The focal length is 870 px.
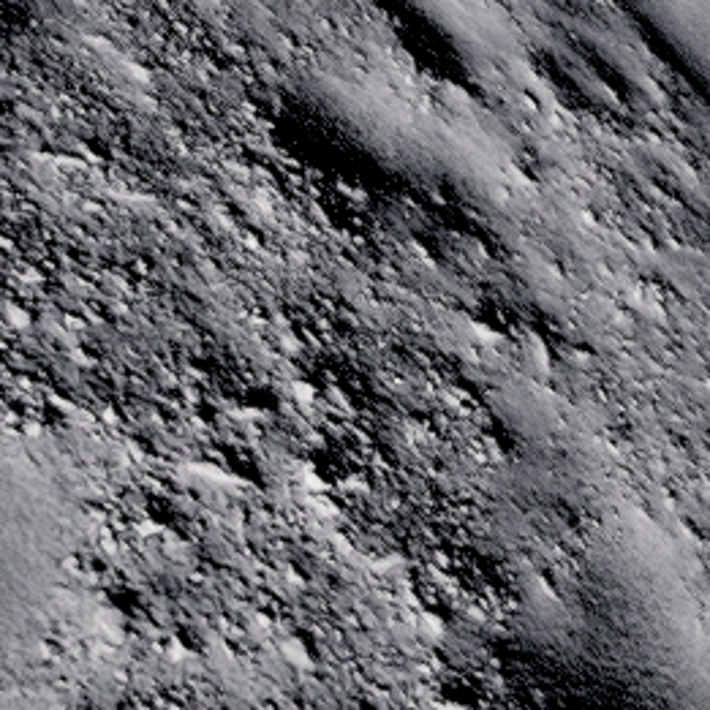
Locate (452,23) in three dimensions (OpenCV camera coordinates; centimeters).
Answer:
(44, -149, 430)

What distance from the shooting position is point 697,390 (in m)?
3.78

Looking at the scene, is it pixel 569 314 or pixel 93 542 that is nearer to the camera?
pixel 93 542

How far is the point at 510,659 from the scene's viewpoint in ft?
8.42

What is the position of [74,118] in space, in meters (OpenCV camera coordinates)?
(-0.89, -0.73, 2.84)

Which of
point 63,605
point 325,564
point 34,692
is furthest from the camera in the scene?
point 325,564

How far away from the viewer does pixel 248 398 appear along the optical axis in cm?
260

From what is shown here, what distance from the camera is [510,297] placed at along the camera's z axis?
3.47 m

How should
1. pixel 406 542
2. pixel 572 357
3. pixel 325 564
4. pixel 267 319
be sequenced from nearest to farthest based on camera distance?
pixel 325 564
pixel 406 542
pixel 267 319
pixel 572 357

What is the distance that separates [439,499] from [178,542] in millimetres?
905

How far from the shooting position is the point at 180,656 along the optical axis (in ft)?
6.80

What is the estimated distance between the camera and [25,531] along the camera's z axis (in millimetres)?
2051

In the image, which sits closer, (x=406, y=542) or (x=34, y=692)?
(x=34, y=692)

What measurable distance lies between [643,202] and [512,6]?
3.98 ft

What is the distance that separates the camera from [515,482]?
2969 mm

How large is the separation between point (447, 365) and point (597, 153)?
179cm

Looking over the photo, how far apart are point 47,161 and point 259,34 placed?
1.20 metres

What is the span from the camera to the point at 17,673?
1867mm

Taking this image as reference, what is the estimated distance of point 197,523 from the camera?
7.52 feet

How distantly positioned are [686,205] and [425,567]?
2.75 m

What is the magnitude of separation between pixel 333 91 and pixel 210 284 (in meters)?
1.20

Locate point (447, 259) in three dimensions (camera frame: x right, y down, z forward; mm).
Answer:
(343, -335, 3401)

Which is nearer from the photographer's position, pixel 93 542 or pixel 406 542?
pixel 93 542
